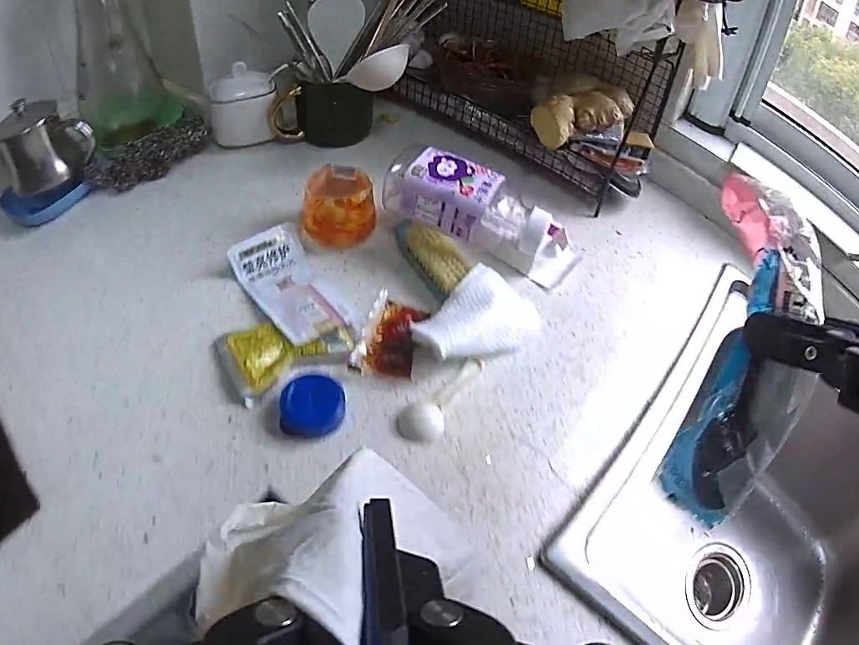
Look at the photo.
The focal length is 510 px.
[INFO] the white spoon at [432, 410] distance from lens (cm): 34
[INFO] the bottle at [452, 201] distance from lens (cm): 37
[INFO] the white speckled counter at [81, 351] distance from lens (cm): 38
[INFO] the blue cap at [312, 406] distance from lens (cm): 33
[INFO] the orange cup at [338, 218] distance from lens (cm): 40
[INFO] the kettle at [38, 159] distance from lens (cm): 43
